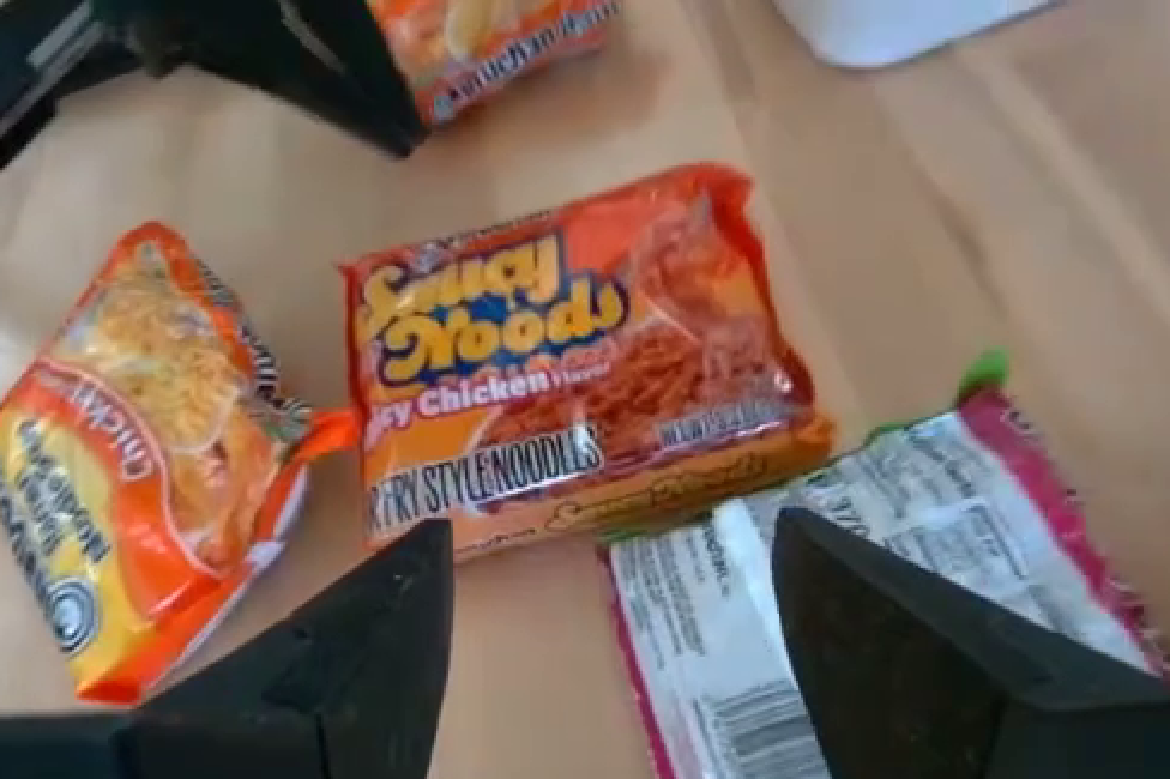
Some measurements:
> Suppose someone at the camera is told the orange packet located at (145,480) is rightward of the silvery-backed packet located at (706,648). Were they told the truth?
no
> If this photo were printed on thin paper and held up to a light, would the silvery-backed packet located at (706,648) look to the right or left of the orange packet located at (145,480) when seen from the front?
right
> Scanning the photo from top to bottom, which of the orange packet located at (145,480) or the orange-red packet located at (579,348) would you reach first?
the orange-red packet
> Scanning the photo bottom row first and moving up, which gets encountered later, the orange-red packet located at (579,348) or the silvery-backed packet located at (706,648)?
the orange-red packet
